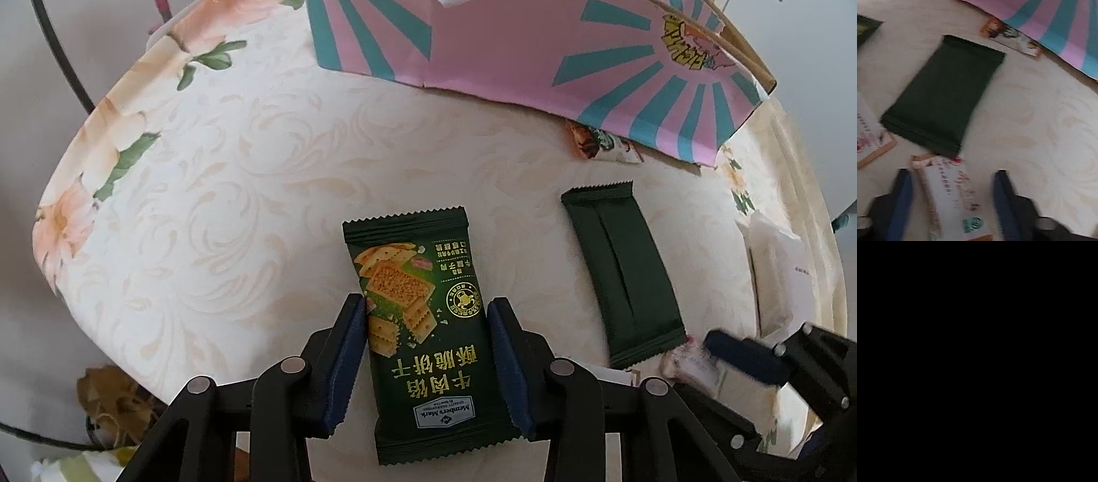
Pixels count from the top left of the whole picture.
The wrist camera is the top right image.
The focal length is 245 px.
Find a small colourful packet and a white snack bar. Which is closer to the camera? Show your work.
Small colourful packet: at (1010, 35), depth ≈ 19.9 cm
White snack bar: at (954, 202), depth ≈ 11.7 cm
Depths: 11.7 < 19.9
Closer to the camera: white snack bar
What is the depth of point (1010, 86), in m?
0.171
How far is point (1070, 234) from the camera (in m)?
0.069
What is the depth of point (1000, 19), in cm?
21.2
